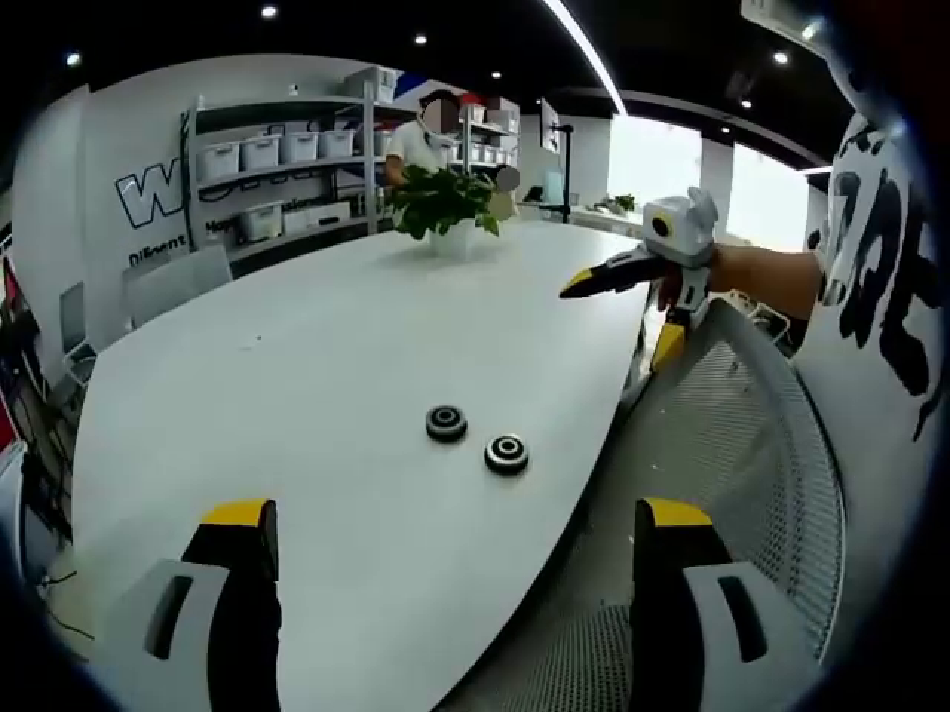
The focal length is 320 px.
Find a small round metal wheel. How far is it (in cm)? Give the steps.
Pixel: (447, 423)
Opposite edges: (426, 423), (466, 423)
Size in the image = 466 − 426 = 40 px
True size ≈ 4.2 cm
Distance from the camera = focal length × true size ÷ size in the image = 320 × 4.2 ÷ 40 = 33.6 cm
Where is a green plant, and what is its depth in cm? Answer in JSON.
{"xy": [440, 199], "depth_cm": 81.9}
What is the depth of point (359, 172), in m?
2.454
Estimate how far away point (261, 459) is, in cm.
29.0
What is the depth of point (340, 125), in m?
2.142
